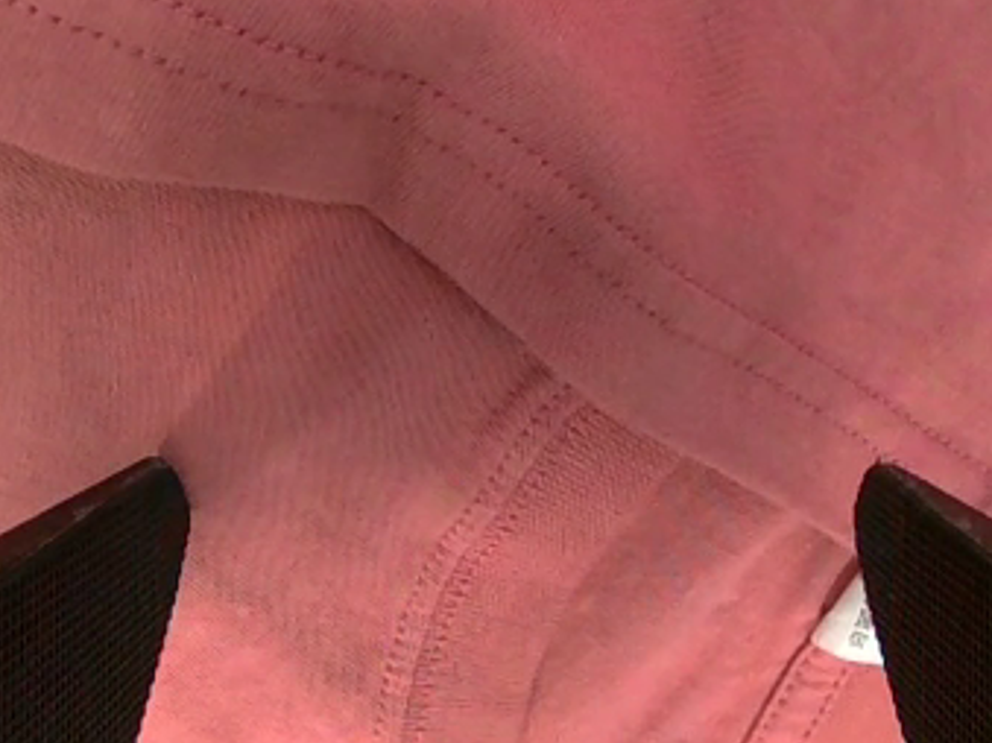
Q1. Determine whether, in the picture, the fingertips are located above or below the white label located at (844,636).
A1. The fingertips appear above the white label located at (844,636) in the picture.

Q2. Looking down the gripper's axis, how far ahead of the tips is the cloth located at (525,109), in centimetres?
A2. 2.5 centimetres.

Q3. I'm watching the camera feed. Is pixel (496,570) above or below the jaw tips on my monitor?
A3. Pixel (496,570) appears below the jaw tips in the picture.

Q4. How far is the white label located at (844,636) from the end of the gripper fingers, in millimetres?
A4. My estimate: 71 millimetres.

